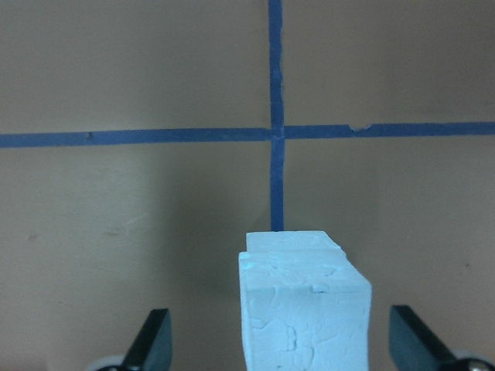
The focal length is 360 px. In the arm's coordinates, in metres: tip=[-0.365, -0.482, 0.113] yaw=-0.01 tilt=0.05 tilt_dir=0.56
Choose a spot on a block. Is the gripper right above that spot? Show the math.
Block: pixel (306, 299)
Spot straight below the gripper: (273, 301)
Offset right in the image ≈ 0.016 m
Offset up in the image ≈ 0.000 m
Image right, in the arm's axes = (cos(yaw), sin(yaw)) = (cos(-0.01), sin(-0.01)) = (1.000, -0.010)
Image up, in the arm's axes = (-sin(yaw), cos(yaw)) = (0.010, 1.000)
Move = offset right × image right + offset up × image up = 0.016 × (1.000, -0.010) + 0.000 × (0.010, 1.000) = (0.016, 0.000) m
Target = tip + move = (-0.365, -0.482) + (0.016, 0.000) = (-0.349, -0.482) m
Distance to move = √(0.016² + 0.000²) = 0.016 m
Lined up (within 0.02 m)? 0.016 < 0.02, so yes
